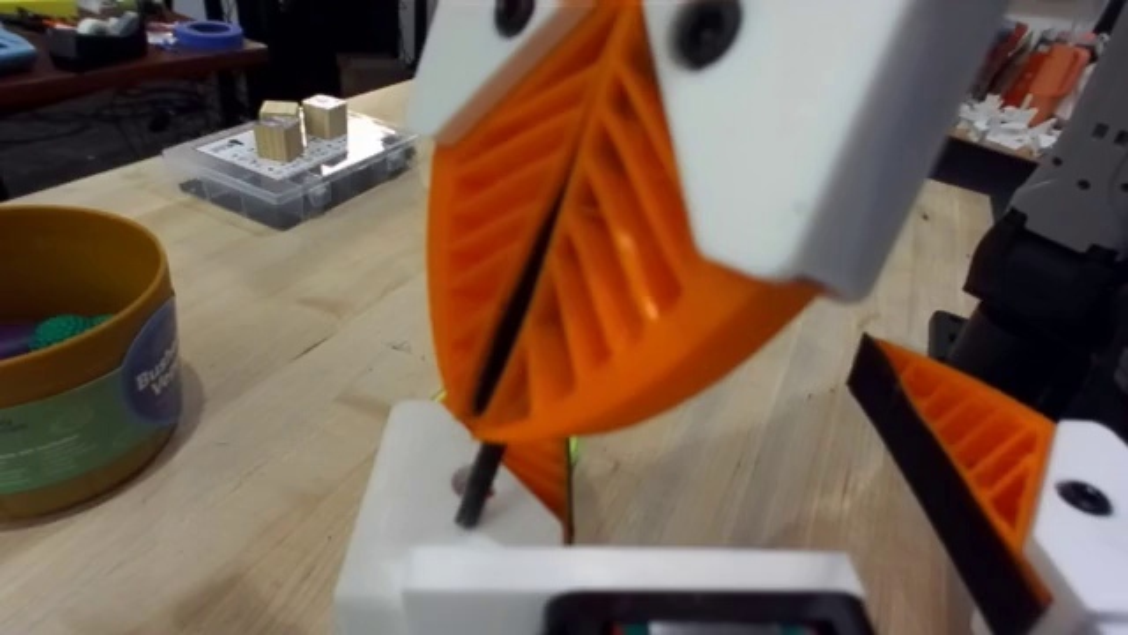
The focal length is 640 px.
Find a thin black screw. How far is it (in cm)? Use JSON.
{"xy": [480, 484], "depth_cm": 14.7}
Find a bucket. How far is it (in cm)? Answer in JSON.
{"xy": [80, 380], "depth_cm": 26.4}
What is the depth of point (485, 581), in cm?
9.6
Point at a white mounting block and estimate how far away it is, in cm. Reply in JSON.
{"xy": [423, 512], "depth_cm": 13.3}
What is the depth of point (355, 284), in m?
0.48
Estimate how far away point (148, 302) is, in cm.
28.1
